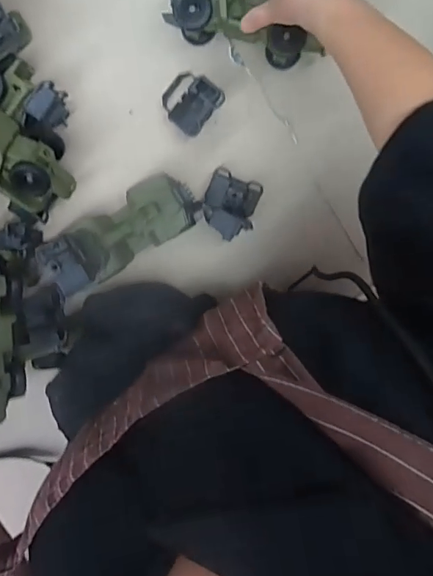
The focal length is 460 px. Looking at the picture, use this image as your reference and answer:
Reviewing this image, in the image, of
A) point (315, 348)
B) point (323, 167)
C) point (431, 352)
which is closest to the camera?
point (431, 352)

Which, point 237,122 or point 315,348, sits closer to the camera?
point 315,348

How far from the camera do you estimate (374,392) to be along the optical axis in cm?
21.3

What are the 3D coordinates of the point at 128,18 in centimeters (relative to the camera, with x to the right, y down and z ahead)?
(-11.7, -35.7, 60.9)

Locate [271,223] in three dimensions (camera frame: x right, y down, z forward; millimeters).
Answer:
(73, -87, 616)

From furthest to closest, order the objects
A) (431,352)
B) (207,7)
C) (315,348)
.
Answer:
(207,7)
(315,348)
(431,352)

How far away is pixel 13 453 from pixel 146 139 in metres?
0.520

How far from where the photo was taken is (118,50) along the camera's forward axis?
2.021ft

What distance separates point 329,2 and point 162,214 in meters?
0.282

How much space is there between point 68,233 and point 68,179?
71 millimetres

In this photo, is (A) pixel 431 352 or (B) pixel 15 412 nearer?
(A) pixel 431 352

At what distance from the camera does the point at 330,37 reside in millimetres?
416

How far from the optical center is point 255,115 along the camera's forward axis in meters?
0.619

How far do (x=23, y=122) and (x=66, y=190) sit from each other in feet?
0.313

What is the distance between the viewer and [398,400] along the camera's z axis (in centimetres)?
20.3

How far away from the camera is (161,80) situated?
0.618 metres

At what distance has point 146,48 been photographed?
0.613 m

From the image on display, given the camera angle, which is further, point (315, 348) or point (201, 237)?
point (201, 237)

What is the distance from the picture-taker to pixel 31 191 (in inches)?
22.02

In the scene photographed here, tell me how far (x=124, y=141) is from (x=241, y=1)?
226mm

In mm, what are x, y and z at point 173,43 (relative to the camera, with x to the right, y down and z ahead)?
(-57, -324, 609)

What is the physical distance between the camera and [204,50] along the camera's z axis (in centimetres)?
60.6

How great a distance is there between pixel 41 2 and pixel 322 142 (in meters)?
0.412
